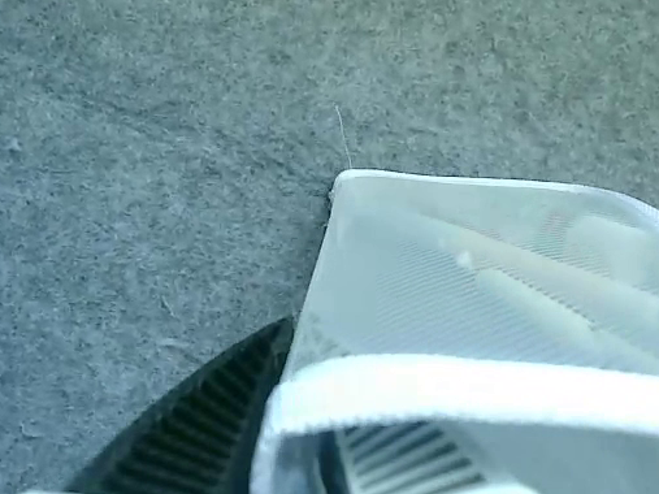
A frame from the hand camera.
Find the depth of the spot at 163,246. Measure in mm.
About 273 millimetres.
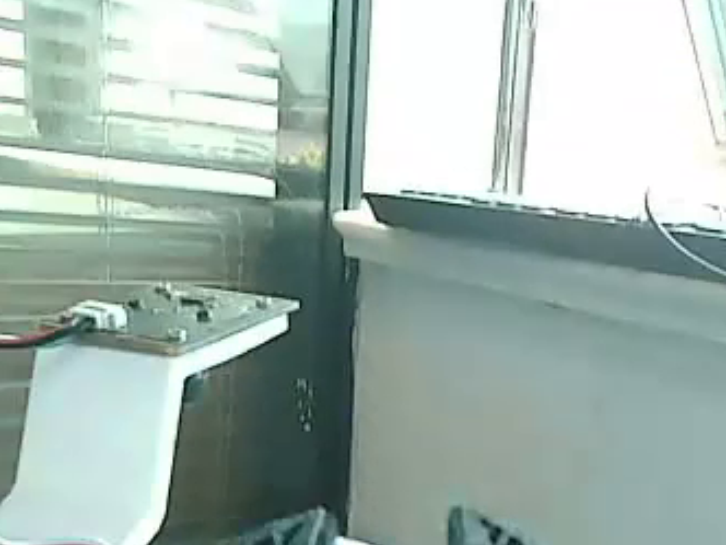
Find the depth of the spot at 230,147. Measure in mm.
About 704 millimetres.
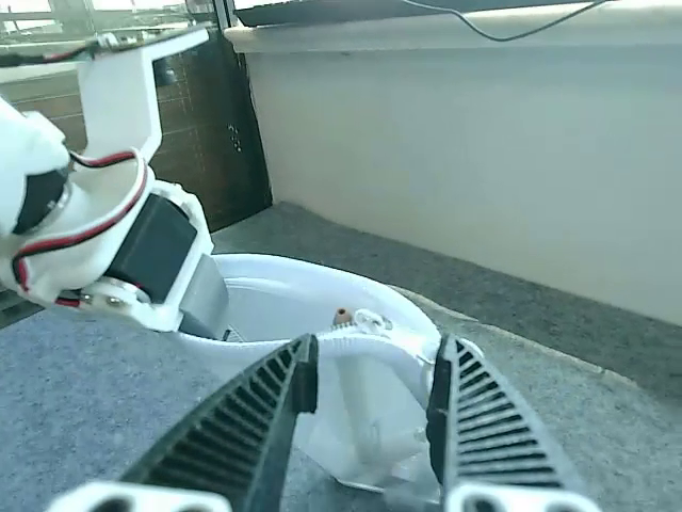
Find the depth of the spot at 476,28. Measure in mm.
About 425 millimetres.
